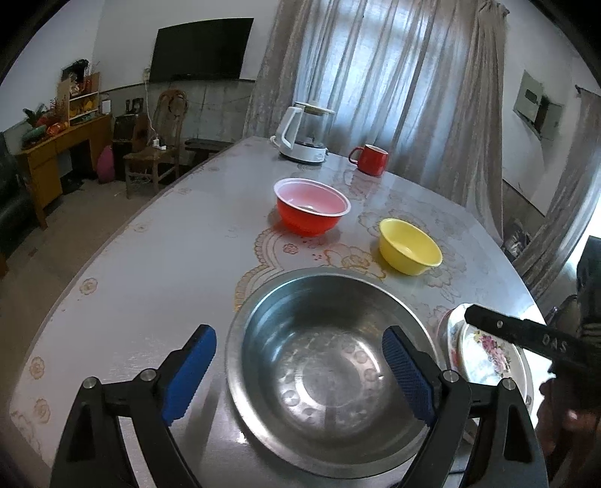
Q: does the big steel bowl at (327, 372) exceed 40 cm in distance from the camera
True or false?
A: False.
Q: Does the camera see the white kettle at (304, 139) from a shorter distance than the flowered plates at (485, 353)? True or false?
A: False.
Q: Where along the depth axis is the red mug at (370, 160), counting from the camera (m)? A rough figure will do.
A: Approx. 0.65 m.
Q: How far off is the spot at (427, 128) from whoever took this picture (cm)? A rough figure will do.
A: Approx. 138 cm.
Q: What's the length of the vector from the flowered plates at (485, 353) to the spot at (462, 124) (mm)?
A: Approx. 1883 mm.
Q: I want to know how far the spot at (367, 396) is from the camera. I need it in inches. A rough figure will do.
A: Approx. 7 in.
